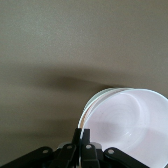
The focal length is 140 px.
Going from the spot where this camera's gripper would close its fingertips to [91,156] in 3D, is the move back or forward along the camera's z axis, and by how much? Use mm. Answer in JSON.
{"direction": "back", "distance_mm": 64}

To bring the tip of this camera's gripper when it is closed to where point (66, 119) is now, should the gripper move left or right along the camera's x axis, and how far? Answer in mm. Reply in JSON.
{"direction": "left", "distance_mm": 26}

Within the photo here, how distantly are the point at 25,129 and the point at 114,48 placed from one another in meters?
0.181

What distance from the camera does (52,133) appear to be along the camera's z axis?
0.216m

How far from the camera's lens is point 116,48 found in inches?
7.81

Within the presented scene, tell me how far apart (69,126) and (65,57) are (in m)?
0.108

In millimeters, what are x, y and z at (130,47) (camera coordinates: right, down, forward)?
(70, -55, 201)

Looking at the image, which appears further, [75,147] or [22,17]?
[22,17]

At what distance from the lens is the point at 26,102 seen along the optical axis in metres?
0.199

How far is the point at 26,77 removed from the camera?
7.52 inches

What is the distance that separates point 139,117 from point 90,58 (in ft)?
0.375

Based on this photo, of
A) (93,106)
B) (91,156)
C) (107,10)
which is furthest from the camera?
(107,10)

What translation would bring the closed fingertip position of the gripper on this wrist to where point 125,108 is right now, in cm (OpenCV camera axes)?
(6.4, -2.7, 3.5)

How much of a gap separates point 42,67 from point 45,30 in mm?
49

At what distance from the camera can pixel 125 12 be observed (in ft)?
0.620

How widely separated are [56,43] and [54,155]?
0.136 metres

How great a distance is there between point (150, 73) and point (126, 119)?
8.5 centimetres

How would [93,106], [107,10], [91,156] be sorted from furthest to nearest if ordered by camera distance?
[107,10]
[93,106]
[91,156]

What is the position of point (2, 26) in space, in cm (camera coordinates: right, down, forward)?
(-10.1, -7.2, 17.3)

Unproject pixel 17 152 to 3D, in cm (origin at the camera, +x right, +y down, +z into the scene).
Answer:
(-10.4, 10.7, 21.5)

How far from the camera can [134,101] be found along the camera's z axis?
0.196 meters

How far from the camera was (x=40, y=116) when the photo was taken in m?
0.206

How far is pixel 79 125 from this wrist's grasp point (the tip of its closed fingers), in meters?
0.019

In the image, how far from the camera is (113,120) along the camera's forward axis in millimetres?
201

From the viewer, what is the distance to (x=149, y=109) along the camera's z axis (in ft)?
0.599

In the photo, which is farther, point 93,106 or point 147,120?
point 147,120
